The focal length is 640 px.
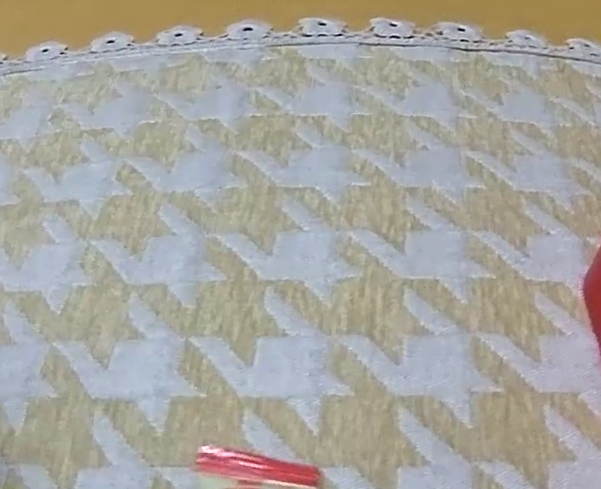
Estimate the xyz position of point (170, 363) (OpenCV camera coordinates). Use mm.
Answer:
(-40, 36, 196)

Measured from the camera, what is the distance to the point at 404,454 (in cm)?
17.6

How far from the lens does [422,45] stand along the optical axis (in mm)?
311

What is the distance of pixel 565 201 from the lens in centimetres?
24.3

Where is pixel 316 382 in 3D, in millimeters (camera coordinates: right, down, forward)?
(5, 41, 192)

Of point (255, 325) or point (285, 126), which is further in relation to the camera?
point (285, 126)

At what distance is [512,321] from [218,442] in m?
0.103

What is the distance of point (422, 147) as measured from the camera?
261mm

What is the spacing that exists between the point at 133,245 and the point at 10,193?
66 mm

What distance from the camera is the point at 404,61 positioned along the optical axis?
0.302m

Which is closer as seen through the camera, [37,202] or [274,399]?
[274,399]

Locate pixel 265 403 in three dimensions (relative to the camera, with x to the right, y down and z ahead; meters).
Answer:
(-0.010, 0.046, 0.187)

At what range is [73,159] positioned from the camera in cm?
26.1

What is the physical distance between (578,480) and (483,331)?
2.25 inches

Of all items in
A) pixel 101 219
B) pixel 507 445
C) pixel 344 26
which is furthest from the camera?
pixel 344 26

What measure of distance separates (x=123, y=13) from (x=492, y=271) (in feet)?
0.803

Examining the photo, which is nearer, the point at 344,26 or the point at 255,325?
the point at 255,325

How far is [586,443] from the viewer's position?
0.177 meters

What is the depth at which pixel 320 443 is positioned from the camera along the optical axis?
179 mm

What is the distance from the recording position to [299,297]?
21.2cm

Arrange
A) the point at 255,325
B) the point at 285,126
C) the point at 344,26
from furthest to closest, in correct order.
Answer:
the point at 344,26, the point at 285,126, the point at 255,325

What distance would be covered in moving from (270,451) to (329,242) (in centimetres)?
8.0
